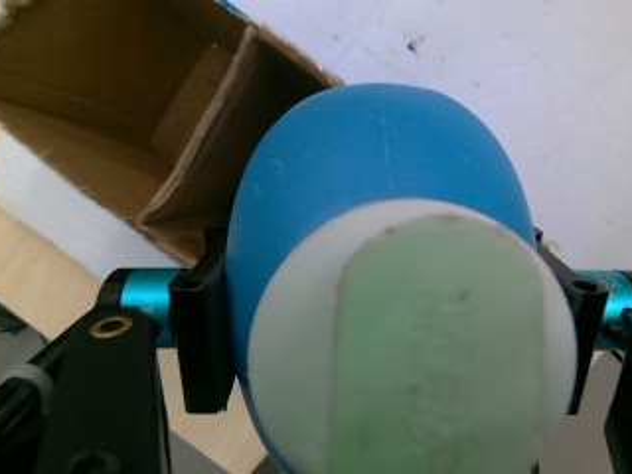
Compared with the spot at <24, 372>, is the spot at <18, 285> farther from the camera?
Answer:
yes
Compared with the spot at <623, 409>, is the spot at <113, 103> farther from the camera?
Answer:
yes
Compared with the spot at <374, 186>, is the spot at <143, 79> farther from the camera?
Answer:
yes
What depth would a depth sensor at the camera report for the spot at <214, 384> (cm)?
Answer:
8.6 centimetres or so.
